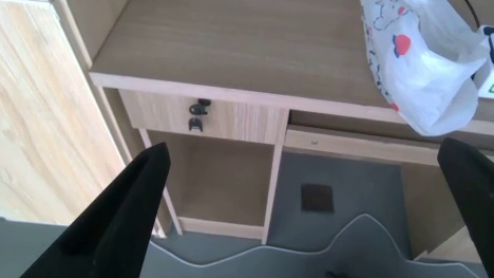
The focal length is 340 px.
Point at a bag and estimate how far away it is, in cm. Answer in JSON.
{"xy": [425, 50], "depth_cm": 41.0}
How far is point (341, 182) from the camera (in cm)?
122.3
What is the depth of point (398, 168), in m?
1.276
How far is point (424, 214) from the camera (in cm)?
103.1
